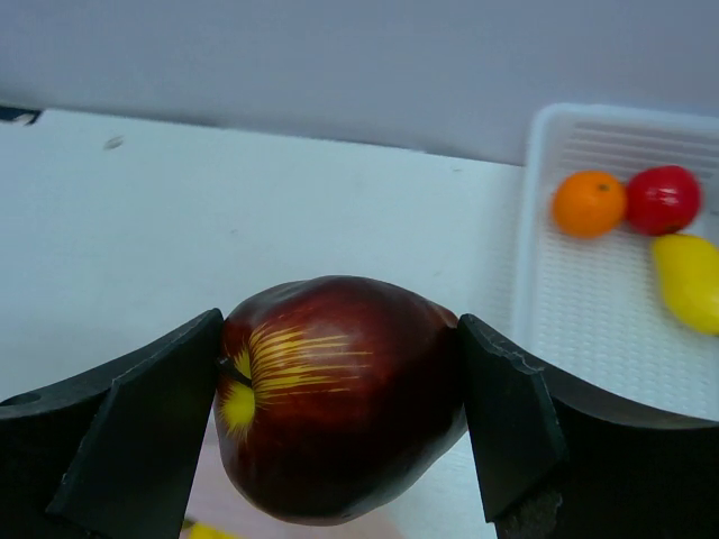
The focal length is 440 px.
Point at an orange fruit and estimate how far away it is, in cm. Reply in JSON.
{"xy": [590, 201], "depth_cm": 46.8}
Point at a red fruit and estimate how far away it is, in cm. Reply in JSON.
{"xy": [663, 193], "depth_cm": 46.1}
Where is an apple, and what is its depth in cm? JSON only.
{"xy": [338, 401], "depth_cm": 10.4}
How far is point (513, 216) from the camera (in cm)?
54.9
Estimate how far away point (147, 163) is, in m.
0.634
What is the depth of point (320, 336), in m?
0.111
